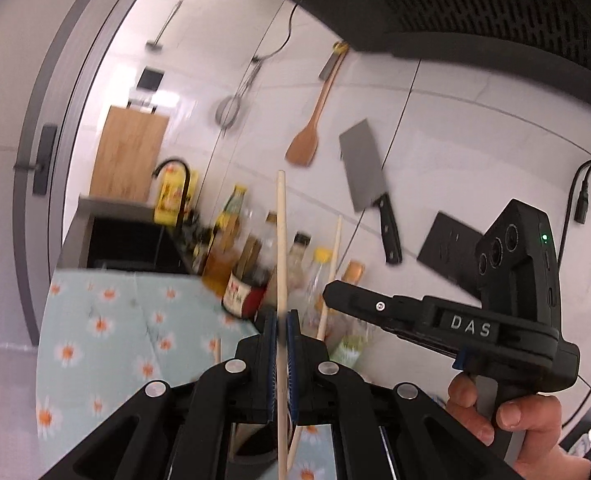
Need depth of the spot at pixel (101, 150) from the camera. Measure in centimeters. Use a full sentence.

Along the camera's viewing axis, the spot at pixel (101, 150) is 70.2 cm out.

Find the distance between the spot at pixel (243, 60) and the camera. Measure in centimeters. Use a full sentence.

From the lens, the spot at pixel (243, 60) is about 88.6 cm away.

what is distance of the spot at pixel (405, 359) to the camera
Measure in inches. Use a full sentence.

The spot at pixel (405, 359) appears at a camera distance of 14.6 in.

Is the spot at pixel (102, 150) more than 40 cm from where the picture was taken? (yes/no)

yes

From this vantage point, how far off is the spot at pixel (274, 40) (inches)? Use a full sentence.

In camera coordinates, the spot at pixel (274, 40) has a depth of 31.9 in.

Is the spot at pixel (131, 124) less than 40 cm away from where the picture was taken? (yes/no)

no

